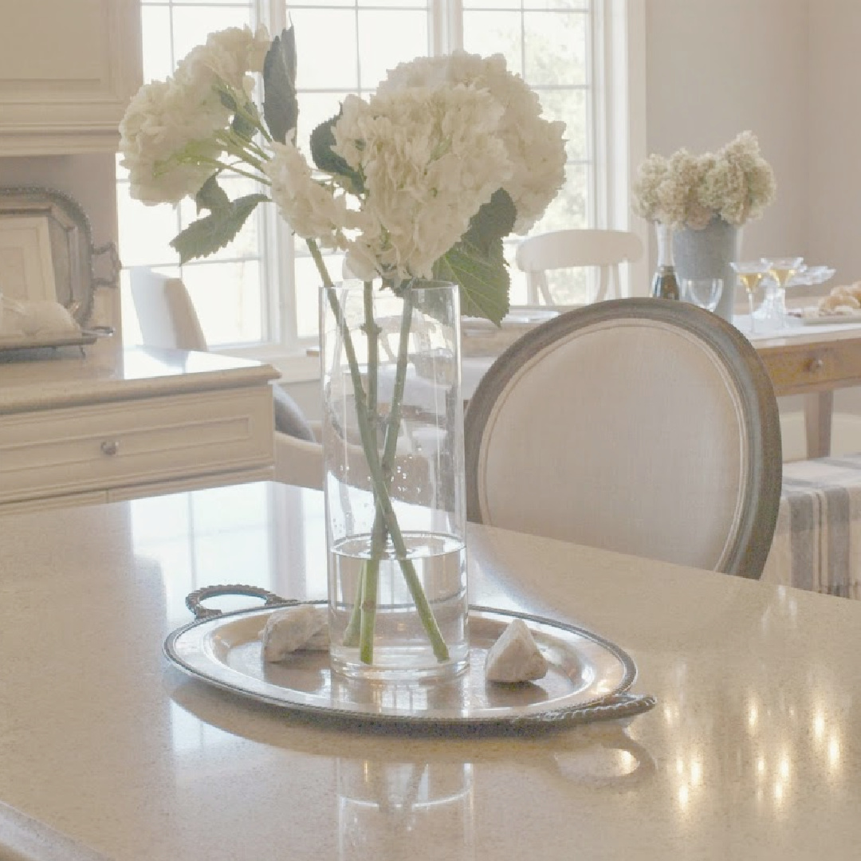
- Checking: how far is the clear glass cylinder vase at pixel (393, 477) from my camera right now?
a. 6.4 feet
b. 17.7 feet
c. 9.0 feet
d. 12.6 feet
- a
- Camera distance of the white flower bouquet at pixel (356, 190)?
a. 10.8 feet
b. 6.1 feet
c. 3.5 feet
- b
- what depth is the silver serving tray at pixel (426, 704) at
a. 2.9 feet
b. 6.3 feet
c. 4.3 feet
- b
- If you measured from the camera, how much farther would pixel (194, 564) be than pixel (166, 665)?
a. 1.2 feet
b. 0.8 feet
c. 1.9 feet
- a
- What's the camera depth reading for the decorative white stone at pixel (292, 631)?
a. 1.3 feet
b. 6.8 feet
c. 2.2 feet
d. 3.9 feet
- b
